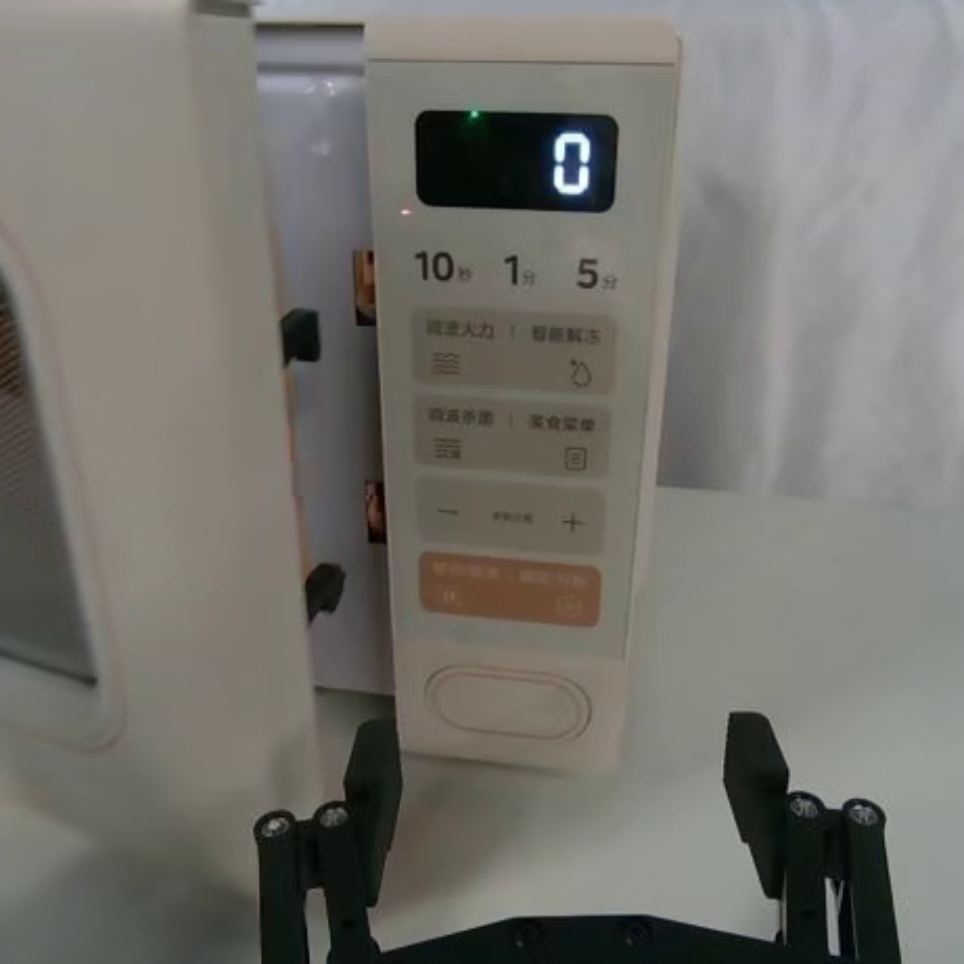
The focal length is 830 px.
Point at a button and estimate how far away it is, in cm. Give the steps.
Position in the image: (507, 697)
Endpoints: (426, 694), (591, 712)
Size in pixels = √((591 - 426)² + (712 - 694)²) = 166 px
Physical size ≈ 5.7 cm
Depth = focal length · physical size / size in pixels = 830 · 5.7 / 166 = 28.5 cm
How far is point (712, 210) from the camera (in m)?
0.56
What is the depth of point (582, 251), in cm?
22.0
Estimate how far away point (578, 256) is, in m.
0.22
